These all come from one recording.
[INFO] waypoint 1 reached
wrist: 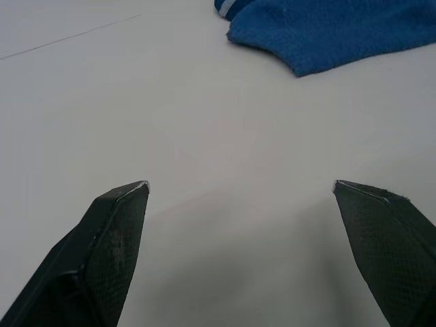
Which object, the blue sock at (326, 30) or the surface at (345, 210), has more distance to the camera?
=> blue sock at (326, 30)
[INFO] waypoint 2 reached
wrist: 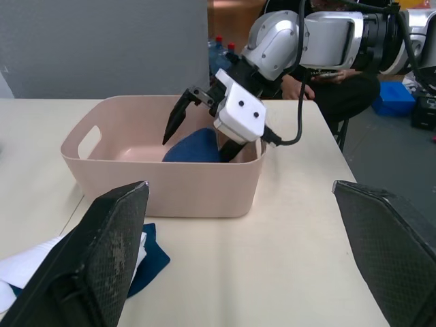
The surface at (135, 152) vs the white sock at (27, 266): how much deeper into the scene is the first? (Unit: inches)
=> 7
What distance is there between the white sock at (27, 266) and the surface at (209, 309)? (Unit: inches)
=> 7
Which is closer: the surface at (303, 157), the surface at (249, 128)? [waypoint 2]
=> surface at (249, 128)
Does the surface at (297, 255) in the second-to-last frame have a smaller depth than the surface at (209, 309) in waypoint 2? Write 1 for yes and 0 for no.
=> 1
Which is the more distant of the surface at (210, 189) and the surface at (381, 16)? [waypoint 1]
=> surface at (381, 16)
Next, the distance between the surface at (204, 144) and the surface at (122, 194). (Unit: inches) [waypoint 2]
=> 11
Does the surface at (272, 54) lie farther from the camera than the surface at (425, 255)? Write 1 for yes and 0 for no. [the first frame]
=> 1
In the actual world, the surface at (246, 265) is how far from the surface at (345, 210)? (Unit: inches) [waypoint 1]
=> 2
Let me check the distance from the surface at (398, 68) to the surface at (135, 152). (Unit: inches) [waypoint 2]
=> 15
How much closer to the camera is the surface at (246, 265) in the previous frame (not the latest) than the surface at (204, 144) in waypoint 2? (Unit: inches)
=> 9
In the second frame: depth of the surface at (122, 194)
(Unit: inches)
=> 3
